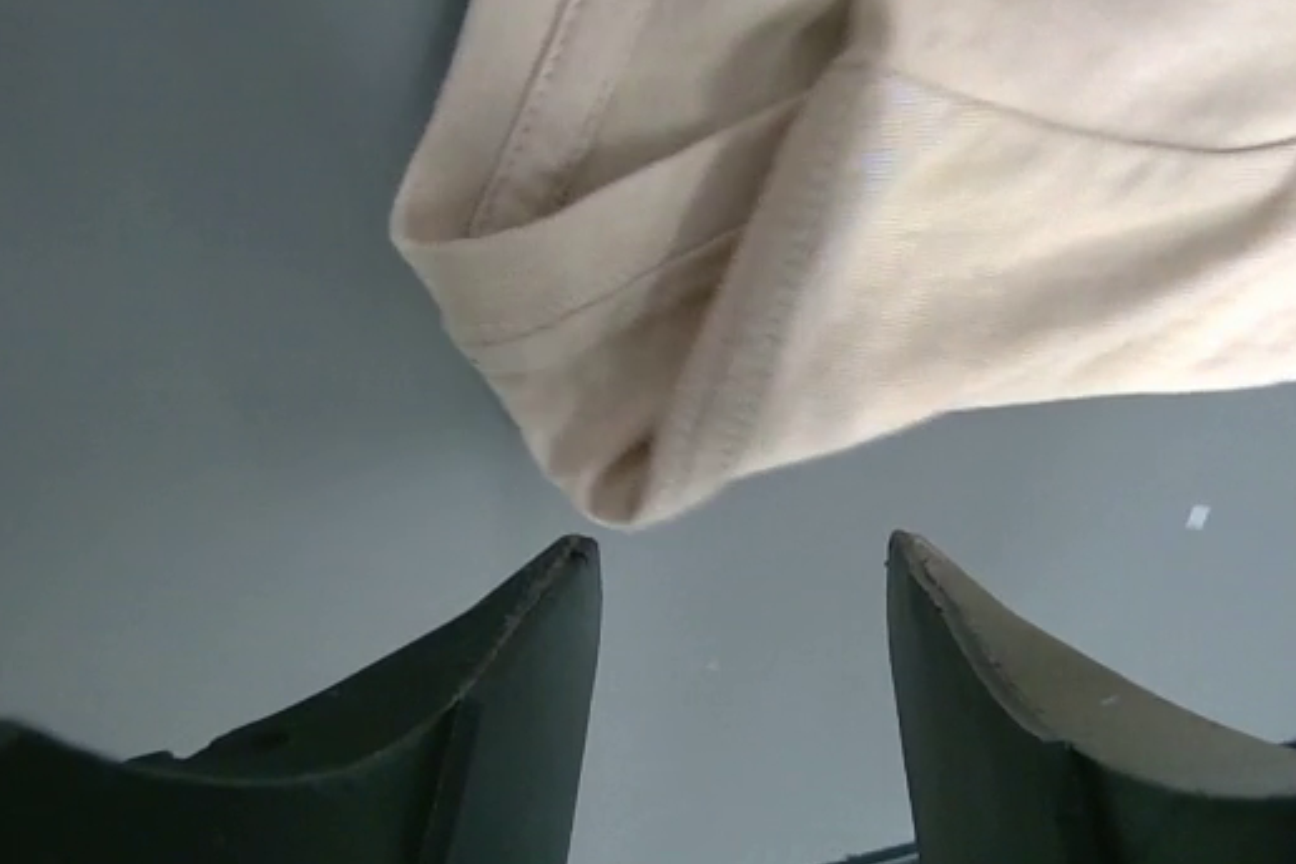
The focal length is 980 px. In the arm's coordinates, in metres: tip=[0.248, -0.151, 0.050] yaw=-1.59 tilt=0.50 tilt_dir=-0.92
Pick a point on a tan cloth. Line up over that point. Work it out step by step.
Tan cloth: pixel (840, 134)
Where the gripper would land: (678, 463)
Gap right in the image ≈ 0.028 m
Gap up in the image ≈ 0.055 m
Image right, in the arm's axes = (cos(yaw), sin(yaw)) = (cos(-1.59), sin(-1.59)) = (-0.019, -1.000)
Image up, in the arm's axes = (-sin(yaw), cos(yaw)) = (1.000, -0.019)
Move = gap right × image right + gap up × image up = 0.028 × (-0.019, -1.000) + 0.055 × (1.000, -0.019) = (0.054, -0.029) m
New position = tip + move = (0.248, -0.151) + (0.054, -0.029) = (0.302, -0.180) m
Distance to move = √(0.054² + (-0.029)²) = 0.061 m
Lined up to begin with (within 0.02 m)? 0.061 ≥ 0.02, so no
